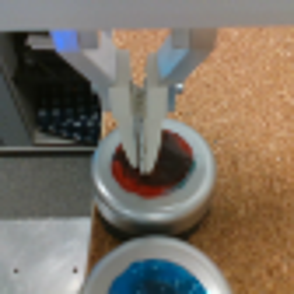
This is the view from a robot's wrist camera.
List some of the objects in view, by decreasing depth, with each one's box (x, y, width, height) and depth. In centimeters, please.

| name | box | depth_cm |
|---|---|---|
| round silver metal tin | [91, 119, 126, 115] | 18.3 |
| round silver metal tin | [80, 238, 151, 56] | 16.5 |

